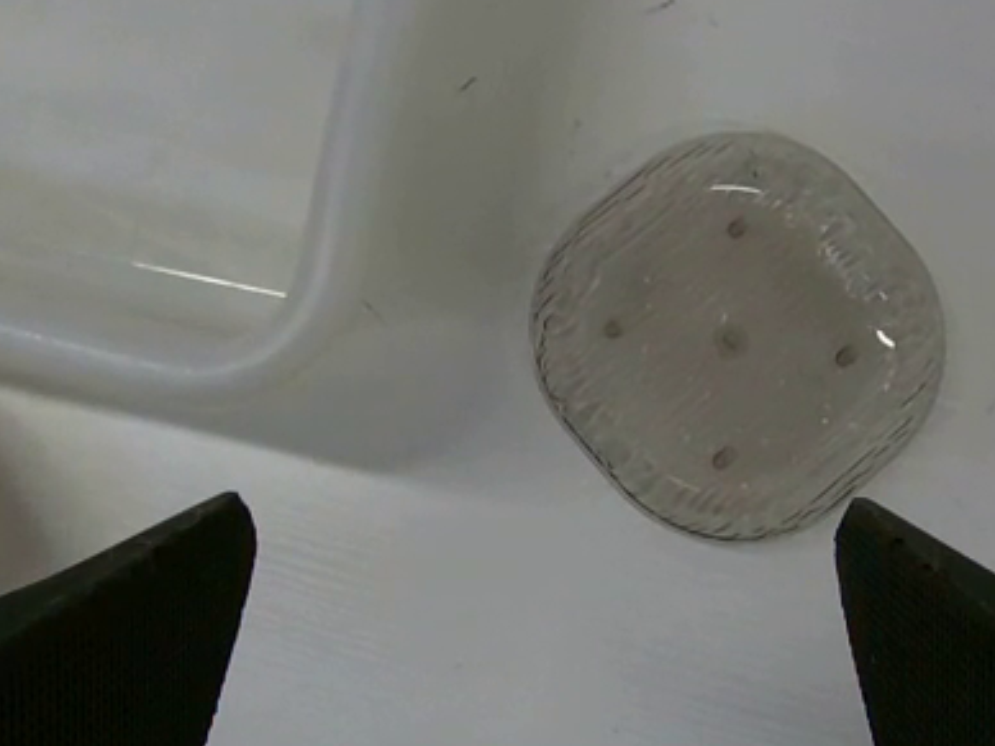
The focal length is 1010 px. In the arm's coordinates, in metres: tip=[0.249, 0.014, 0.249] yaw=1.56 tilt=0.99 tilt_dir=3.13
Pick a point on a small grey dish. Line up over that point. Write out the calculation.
Small grey dish: at (737, 331)
Spot straight below the gripper: (570, 512)
Error right in the picture ~ 0.065 m
Error up in the picture ~ 0.070 m
Picture right, in the arm's axes = (cos(yaw), sin(yaw)) = (cos(1.56), sin(1.56)) = (0.011, 1.000)
Picture up, in the arm's axes = (-sin(yaw), cos(yaw)) = (-1.000, 0.011)
Move = error right * picture right + error up * picture up = 0.065 * (0.011, 1.000) + 0.070 * (-1.000, 0.011) = (-0.069, 0.066) m
New position = tip + move = (0.249, 0.014) + (-0.069, 0.066) = (0.180, 0.080) m
Length of the move = sqrt((-0.069)**2 + 0.066**2) = 0.095 m
Lined up already (within 0.02 m)? 0.095 >= 0.02, so no
